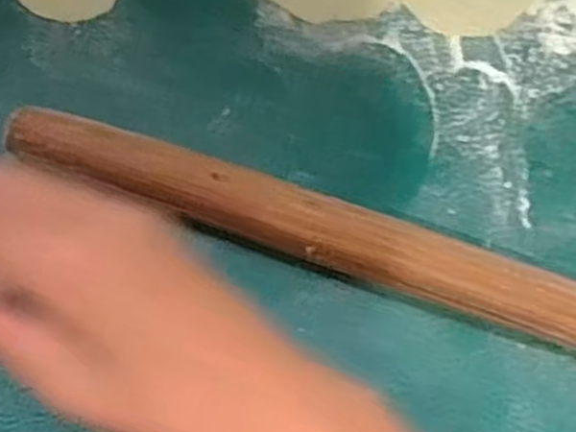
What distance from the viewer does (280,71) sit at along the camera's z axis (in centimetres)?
33.6

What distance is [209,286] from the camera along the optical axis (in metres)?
0.228

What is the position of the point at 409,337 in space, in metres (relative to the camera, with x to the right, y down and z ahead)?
(0.047, 0.049, 0.322)

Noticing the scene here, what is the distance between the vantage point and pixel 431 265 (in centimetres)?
30.5

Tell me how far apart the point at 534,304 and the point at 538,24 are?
13.0 cm

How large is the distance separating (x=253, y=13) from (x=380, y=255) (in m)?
0.122

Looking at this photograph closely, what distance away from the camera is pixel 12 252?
231 millimetres

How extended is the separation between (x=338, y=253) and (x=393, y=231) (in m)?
0.023

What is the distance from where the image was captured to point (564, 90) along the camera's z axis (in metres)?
0.360

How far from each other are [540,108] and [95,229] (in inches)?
8.51

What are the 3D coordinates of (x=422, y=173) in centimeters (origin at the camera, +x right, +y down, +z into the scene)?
(5.5, -1.8, 34.2)

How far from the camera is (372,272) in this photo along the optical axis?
30.3 cm

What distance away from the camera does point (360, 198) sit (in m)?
0.337

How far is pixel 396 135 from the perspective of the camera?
343mm

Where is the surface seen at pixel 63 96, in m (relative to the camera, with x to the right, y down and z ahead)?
(-0.097, -0.052, 0.317)

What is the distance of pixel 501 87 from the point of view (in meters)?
0.354

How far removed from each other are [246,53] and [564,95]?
5.47 inches
